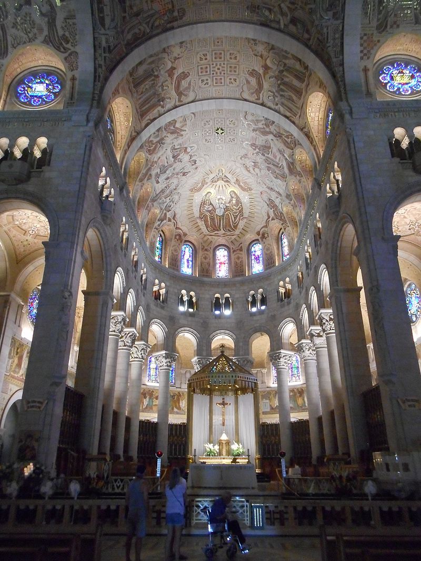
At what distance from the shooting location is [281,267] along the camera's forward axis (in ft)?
90.8

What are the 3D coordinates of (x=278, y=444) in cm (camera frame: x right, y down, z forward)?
(422, 1021, 2550)

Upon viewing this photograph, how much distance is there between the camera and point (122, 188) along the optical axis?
20.4 meters

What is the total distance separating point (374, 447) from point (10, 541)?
1220 cm

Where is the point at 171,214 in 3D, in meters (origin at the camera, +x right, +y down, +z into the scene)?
(-2.78, -4.77, 29.39)

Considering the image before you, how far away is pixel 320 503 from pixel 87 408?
9.88m

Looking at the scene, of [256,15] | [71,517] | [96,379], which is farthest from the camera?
[256,15]

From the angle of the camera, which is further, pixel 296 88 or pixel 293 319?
pixel 293 319

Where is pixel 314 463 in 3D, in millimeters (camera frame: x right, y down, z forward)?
(5197, 9137, 20344)

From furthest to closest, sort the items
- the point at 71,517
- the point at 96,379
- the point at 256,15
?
the point at 256,15 > the point at 96,379 > the point at 71,517

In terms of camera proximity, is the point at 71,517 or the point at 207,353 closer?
the point at 71,517

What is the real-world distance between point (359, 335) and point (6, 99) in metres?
18.0

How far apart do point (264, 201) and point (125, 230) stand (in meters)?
11.6

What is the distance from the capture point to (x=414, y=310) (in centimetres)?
2100

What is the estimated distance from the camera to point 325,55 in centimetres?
1753

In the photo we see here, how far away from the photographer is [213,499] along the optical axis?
10.0m

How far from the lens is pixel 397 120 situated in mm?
15680

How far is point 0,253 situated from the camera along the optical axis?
19.0 m

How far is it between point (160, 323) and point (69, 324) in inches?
557

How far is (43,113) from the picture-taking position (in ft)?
53.7

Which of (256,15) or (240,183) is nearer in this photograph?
(256,15)

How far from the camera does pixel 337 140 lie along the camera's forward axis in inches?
673

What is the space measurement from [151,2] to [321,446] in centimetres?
2238
